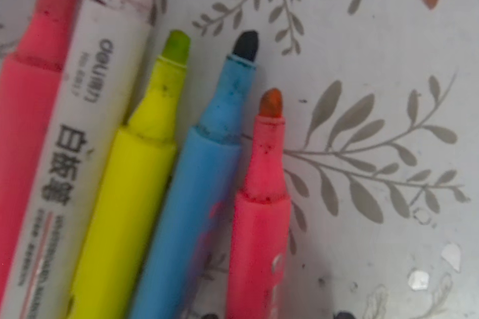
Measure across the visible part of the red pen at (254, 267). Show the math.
Physical span ≈ 1.4 cm
Edges: (230, 265), (283, 270)
Span in the image = √((283 - 230)² + (270 - 265)²) = 53 px
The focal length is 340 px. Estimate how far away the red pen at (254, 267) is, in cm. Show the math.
Depth = focal length · physical span / span in the image = 340 · 1.4 / 53 = 9.0 cm
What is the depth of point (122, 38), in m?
0.08
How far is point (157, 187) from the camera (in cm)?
8.7
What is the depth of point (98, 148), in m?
0.08
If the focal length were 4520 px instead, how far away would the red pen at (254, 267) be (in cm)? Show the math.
Depth = focal length · physical span / span in the image = 4520 · 1.4 / 53 = 119.4 cm
